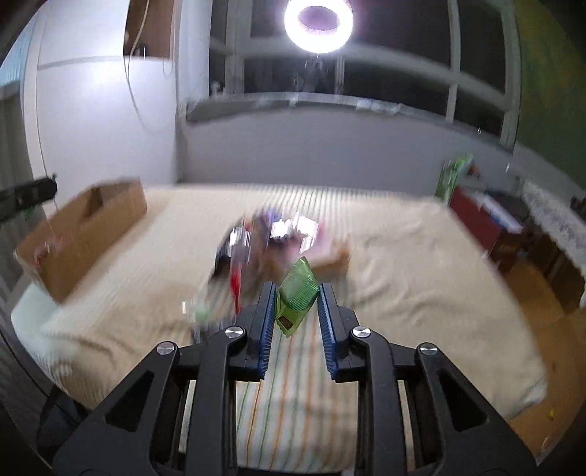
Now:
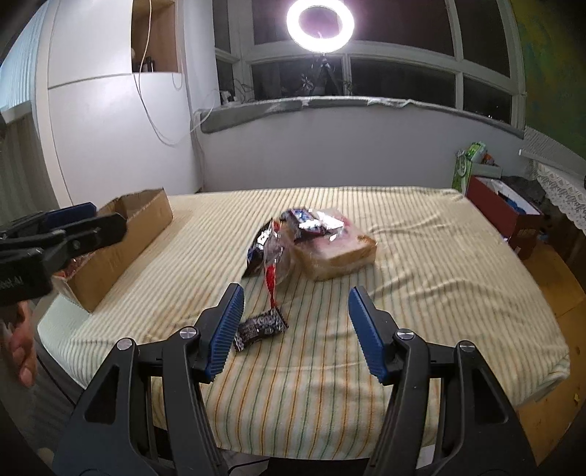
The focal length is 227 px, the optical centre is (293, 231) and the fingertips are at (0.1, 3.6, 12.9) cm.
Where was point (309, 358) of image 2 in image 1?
[272, 370]
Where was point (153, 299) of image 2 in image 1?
[122, 294]
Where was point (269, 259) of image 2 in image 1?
[236, 260]
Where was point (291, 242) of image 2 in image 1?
[262, 244]
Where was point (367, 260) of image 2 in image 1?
[340, 267]
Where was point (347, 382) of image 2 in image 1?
[309, 396]
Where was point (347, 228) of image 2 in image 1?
[322, 232]
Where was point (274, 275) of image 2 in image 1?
[239, 278]
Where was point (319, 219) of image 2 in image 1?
[294, 221]
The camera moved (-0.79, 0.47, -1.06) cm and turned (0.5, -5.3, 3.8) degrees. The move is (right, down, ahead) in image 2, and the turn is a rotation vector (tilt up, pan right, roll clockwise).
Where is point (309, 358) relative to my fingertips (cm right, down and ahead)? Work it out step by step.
Same point in image 1: (272, 370)
Lens distortion: too large to triangulate
Depth by eye ≈ 15.8 cm
Right of the camera ≈ 1.3 cm
Down from the camera ≈ 10.0 cm
From the fingertips = (right, down, depth) − fingertips = (1.3, 10.0, 15.8) − (0.1, 3.6, 12.9) = (1.2, 6.4, 2.9) cm
Between the fingers? no
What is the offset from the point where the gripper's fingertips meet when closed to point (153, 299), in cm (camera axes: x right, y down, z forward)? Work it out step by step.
Same point in image 1: (122, 294)
Lens distortion: too large to triangulate
Depth by eye ≈ 21.6 cm
Right of the camera ≈ -16.2 cm
Down from the camera ≈ 7.8 cm
From the fingertips = (right, down, depth) − fingertips = (-16.2, 7.8, 21.6) − (0.1, 3.6, 12.9) = (-16.3, 4.2, 8.7) cm
Between the fingers? no
